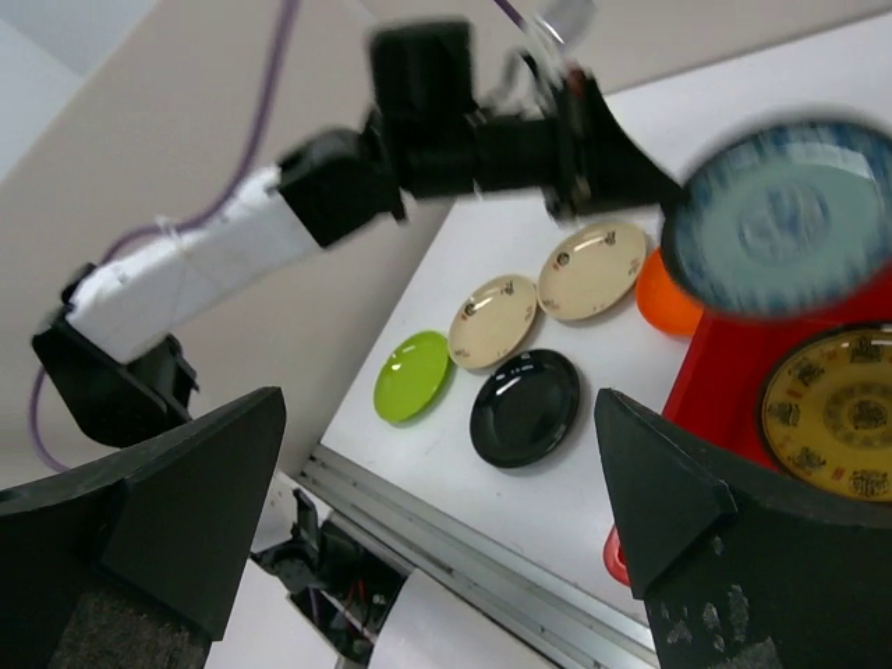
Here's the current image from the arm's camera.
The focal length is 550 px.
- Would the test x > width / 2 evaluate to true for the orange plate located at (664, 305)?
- Yes.
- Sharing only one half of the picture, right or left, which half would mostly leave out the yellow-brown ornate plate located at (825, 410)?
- Left.
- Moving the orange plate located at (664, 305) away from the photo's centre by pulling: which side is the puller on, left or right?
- Right.
